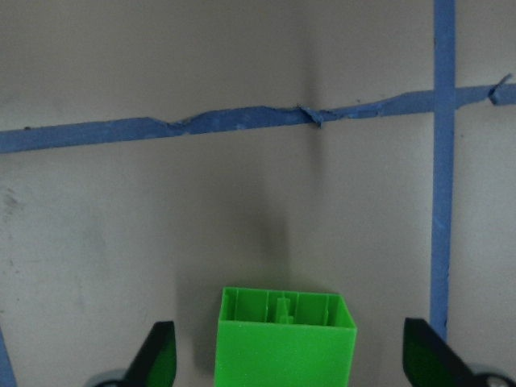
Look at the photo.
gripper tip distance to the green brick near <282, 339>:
0.2 inches.
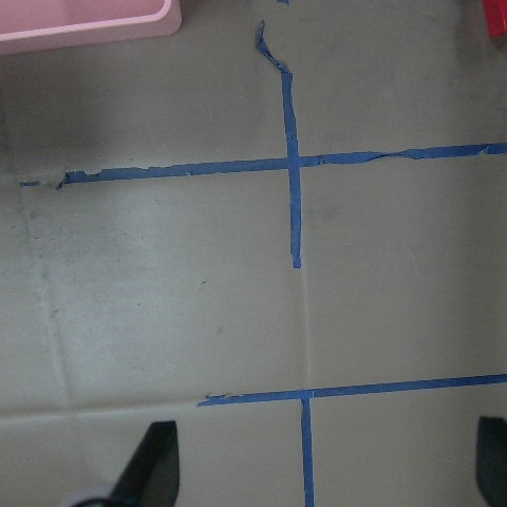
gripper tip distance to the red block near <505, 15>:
15.0 inches.
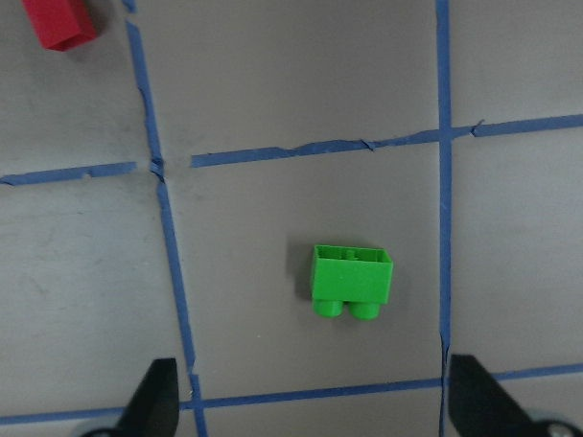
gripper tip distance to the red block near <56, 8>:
11.7 inches.
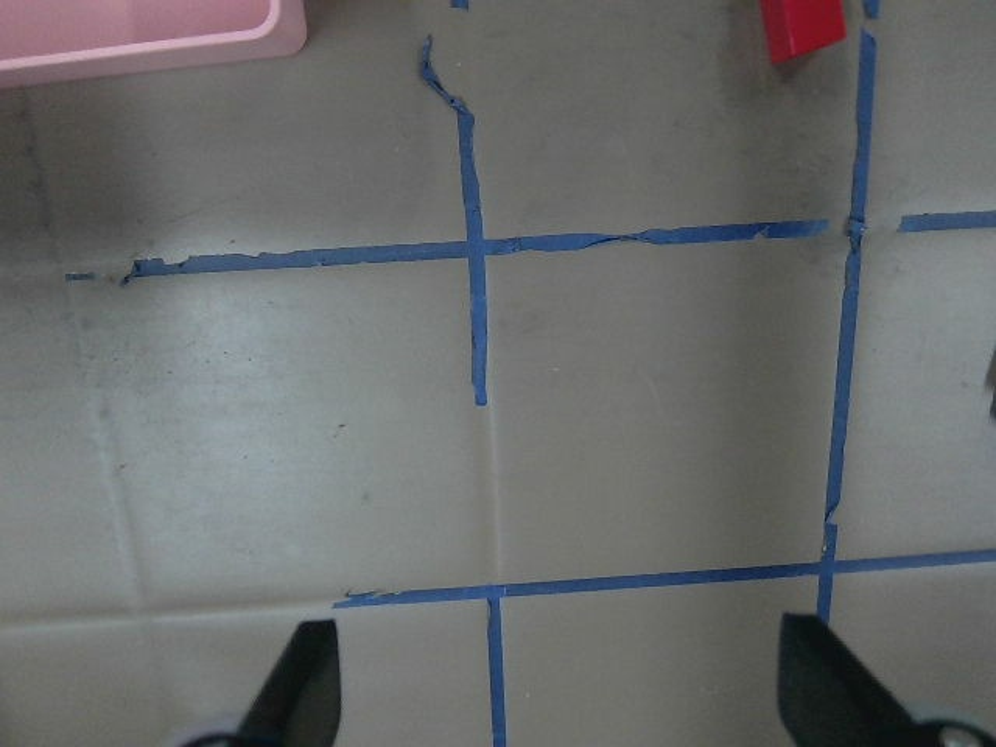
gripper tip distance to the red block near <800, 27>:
14.4 inches.
